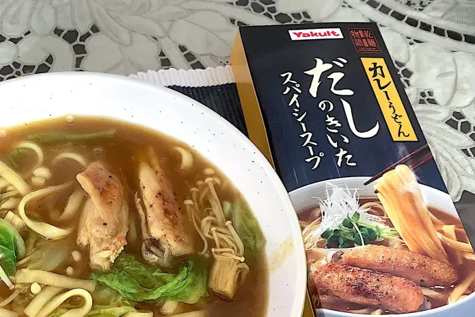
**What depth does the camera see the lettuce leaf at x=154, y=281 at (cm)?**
31 cm.

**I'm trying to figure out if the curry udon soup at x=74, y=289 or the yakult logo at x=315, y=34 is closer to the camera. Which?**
The curry udon soup.

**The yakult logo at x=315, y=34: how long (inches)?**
1 in.

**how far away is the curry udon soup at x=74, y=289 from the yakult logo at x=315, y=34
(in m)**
0.20 m.

